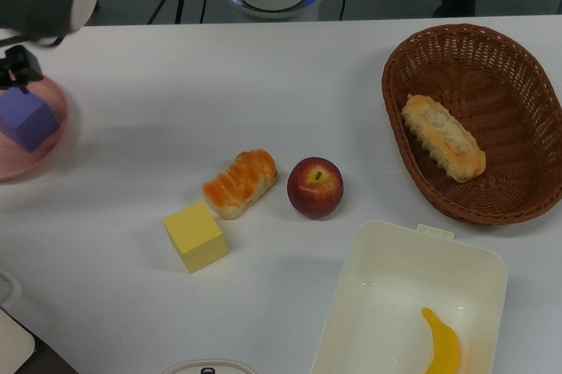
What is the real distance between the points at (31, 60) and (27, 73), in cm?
1.7
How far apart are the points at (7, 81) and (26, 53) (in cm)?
4.1
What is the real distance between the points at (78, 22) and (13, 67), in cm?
20.8
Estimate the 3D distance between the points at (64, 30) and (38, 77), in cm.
22.6
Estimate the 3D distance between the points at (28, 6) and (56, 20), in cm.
2.5
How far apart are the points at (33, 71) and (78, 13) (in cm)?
21.9
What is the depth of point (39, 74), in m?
0.78
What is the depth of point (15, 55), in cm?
73.5
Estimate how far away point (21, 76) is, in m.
0.78
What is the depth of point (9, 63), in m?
0.73
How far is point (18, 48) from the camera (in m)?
0.73
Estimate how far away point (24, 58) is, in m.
0.74
